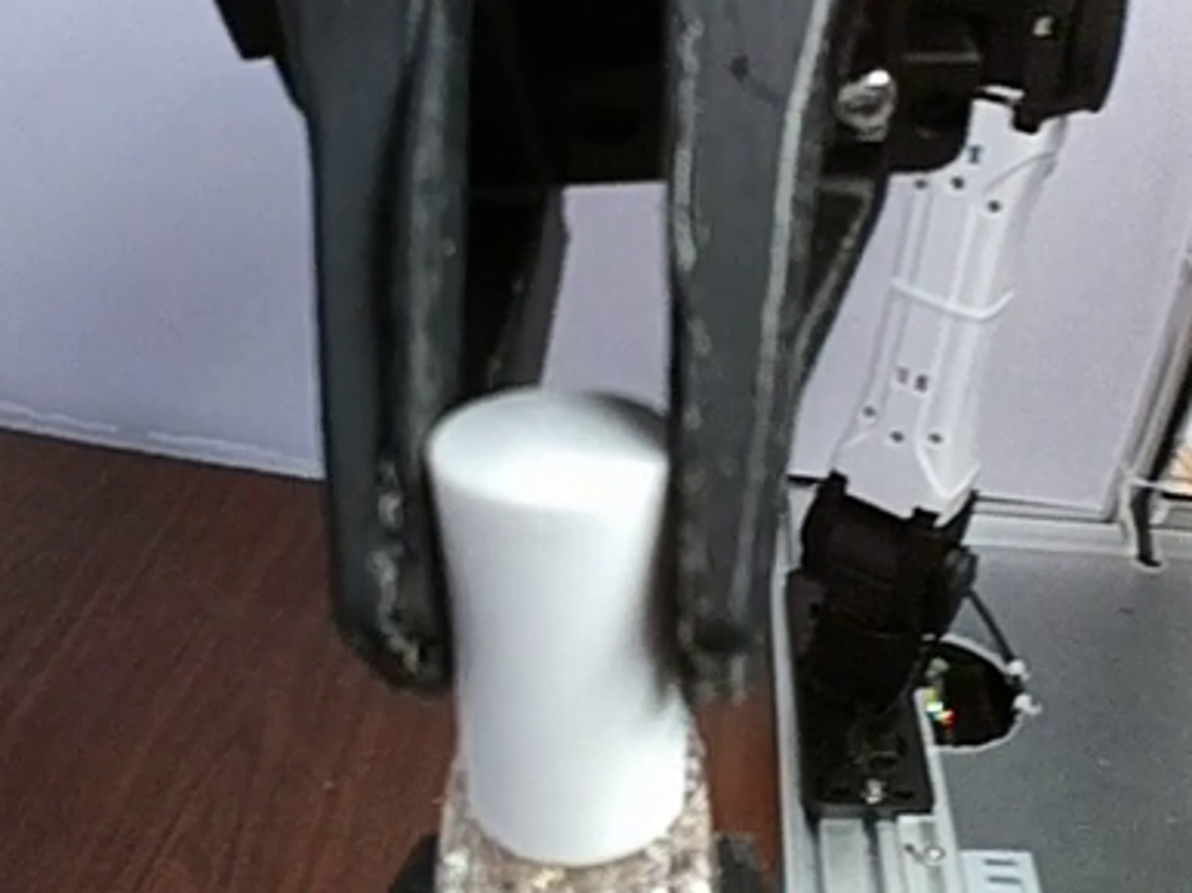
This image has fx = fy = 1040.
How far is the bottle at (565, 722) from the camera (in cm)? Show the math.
Actual size ≈ 1.5 cm
Edge pixels: (459, 723), (690, 721)
Size in pixels = √((690 - 459)² + (723 - 721)²) = 231 px
Depth = focal length × actual size / size in pixels = 1040 × 1.5 / 231 = 6.8 cm
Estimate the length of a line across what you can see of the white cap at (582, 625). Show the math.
Actual size ≈ 1.3 cm
Edge pixels: (454, 637), (659, 618)
Size in pixels = √((659 - 454)² + (637 - 618)²) = 206 px
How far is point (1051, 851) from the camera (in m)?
0.45
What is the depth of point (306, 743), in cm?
50.0
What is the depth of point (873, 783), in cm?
47.6
